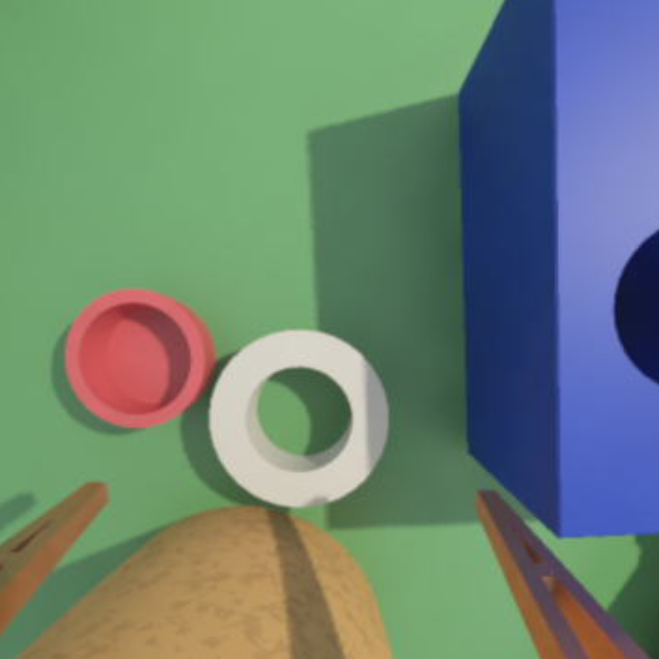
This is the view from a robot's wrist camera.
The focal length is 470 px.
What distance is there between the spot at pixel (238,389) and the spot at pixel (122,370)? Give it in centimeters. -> 4.5 centimeters
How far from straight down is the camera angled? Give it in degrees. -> 1°
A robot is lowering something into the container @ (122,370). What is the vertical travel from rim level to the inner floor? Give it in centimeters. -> 1.5 centimeters
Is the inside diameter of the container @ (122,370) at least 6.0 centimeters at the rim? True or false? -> False
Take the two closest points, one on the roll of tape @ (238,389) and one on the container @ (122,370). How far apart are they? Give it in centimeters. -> 0.5 centimeters
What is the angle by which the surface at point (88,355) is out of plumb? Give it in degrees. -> 4°
